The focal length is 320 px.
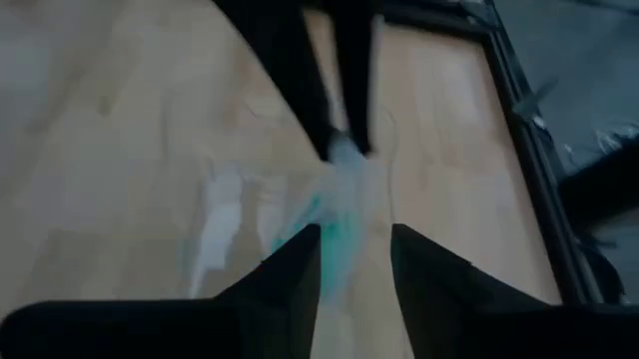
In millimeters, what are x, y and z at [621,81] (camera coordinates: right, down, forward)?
(1890, -629, 2044)

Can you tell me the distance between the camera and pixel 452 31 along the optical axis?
502 mm

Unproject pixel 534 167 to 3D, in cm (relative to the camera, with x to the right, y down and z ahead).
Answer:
(24.6, -1.6, 37.6)

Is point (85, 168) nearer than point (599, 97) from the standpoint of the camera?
Yes

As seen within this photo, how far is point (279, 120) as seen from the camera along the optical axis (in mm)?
365

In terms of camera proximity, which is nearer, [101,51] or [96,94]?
[96,94]

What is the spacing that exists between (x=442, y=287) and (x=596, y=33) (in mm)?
3117

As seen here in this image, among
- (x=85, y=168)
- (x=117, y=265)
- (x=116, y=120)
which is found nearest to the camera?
(x=117, y=265)

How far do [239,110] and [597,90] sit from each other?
2415mm

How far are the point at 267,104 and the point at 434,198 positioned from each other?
8.44 inches

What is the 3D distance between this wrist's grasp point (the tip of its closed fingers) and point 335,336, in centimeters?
19.0

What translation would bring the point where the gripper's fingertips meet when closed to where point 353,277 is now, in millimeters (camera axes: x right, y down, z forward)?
(17, 69, 182)

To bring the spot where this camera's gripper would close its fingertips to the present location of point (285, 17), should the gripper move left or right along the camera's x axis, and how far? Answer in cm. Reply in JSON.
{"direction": "left", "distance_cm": 2.0}

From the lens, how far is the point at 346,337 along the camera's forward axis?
266 millimetres

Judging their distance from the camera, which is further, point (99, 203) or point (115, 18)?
point (115, 18)

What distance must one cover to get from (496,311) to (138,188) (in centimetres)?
31.3

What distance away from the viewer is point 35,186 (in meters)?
0.281

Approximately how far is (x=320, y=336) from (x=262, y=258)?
8.1 cm

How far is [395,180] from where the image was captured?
353mm

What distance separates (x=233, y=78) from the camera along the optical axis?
1.258 feet

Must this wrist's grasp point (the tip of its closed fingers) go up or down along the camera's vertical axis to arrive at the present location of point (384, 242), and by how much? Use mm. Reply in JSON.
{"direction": "down", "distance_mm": 42}

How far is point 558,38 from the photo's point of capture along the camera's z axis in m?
2.172

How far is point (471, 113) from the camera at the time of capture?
16.89 inches

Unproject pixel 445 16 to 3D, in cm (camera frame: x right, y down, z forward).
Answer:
(19.2, -25.7, 50.5)

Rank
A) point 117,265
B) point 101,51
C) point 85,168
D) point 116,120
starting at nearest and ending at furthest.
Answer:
point 117,265
point 85,168
point 116,120
point 101,51

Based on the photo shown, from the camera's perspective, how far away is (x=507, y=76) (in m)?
0.458

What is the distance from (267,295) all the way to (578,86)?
2.507 meters
